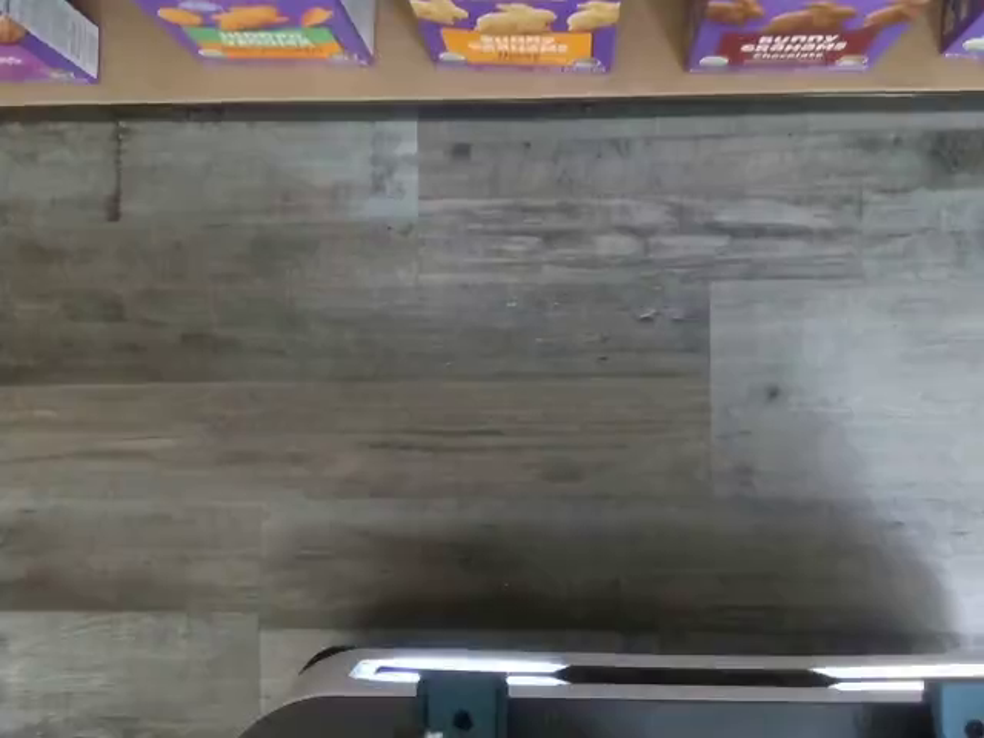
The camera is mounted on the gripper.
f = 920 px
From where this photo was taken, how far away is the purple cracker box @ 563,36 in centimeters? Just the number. 64.4
